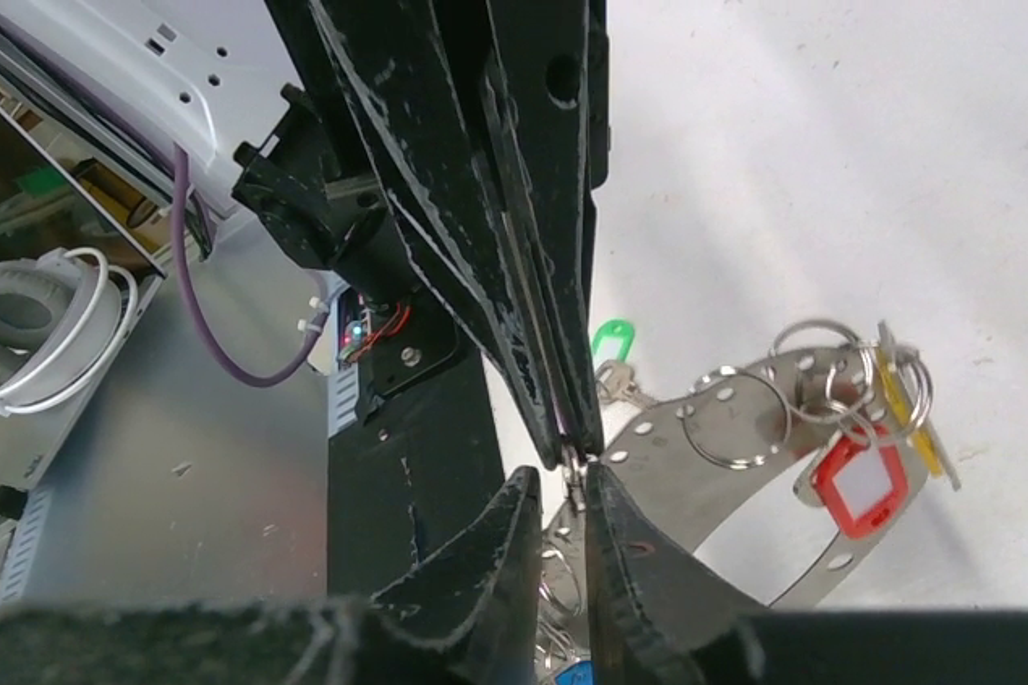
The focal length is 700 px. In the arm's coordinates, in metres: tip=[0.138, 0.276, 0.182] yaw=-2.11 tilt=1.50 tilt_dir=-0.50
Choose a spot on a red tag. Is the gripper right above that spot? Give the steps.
Red tag: pixel (862, 510)
Going straight down, the gripper lands at: (776, 660)
Error right in the picture ≈ 0.051 m
Error up in the picture ≈ 0.013 m
Picture right, in the arm's axes = (cos(yaw), sin(yaw)) = (cos(-2.11), sin(-2.11)) = (-0.513, -0.858)
Picture up, in the arm's axes = (-sin(yaw), cos(yaw)) = (0.858, -0.513)
Move = error right × picture right + error up × picture up = 0.051 × (-0.513, -0.858) + 0.013 × (0.858, -0.513) = (-0.015, -0.050) m
New position = tip + move = (0.138, 0.276) + (-0.015, -0.050) = (0.123, 0.226) m
Distance to move = √((-0.015)² + (-0.050)²) = 0.052 m
Lined up (within 0.02 m)? 0.052 ≥ 0.02, so no
